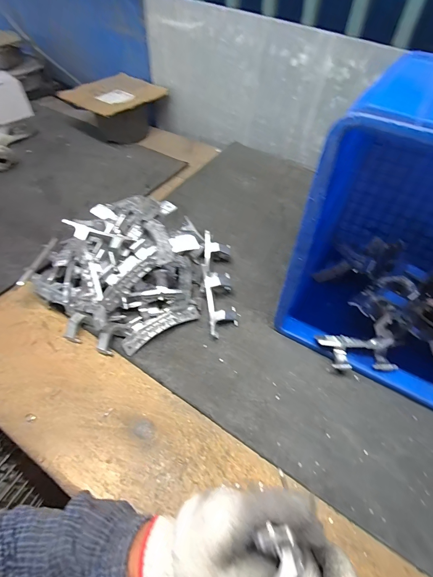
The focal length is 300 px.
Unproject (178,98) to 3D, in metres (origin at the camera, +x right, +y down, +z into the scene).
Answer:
(-0.130, -0.659, 1.041)

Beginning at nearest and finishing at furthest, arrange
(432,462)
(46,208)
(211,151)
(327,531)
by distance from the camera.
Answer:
(327,531)
(432,462)
(46,208)
(211,151)

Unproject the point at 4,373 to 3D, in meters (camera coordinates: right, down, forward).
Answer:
(-0.381, 0.153, 0.546)

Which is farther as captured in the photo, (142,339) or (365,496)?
(142,339)

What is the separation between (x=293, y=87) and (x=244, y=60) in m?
0.16

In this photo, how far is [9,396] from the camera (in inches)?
20.41

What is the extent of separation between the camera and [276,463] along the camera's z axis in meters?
0.45

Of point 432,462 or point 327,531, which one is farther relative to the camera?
point 432,462

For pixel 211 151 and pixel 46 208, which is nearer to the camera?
pixel 46 208

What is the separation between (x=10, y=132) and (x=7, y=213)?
1.375 ft

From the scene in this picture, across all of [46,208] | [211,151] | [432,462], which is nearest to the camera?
[432,462]

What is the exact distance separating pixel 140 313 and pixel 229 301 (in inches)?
7.38

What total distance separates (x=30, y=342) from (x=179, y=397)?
0.31 meters

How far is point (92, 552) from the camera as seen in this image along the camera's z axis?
293mm

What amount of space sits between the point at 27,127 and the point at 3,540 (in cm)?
121.8

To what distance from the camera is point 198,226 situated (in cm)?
79.1

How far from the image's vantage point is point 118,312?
0.57 meters

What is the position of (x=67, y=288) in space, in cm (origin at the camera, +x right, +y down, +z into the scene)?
(-27.4, 0.0, 55.7)

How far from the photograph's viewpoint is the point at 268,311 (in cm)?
64.1

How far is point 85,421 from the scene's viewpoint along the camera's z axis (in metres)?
0.50

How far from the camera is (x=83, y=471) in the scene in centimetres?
45.6

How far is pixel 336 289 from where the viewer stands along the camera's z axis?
653mm
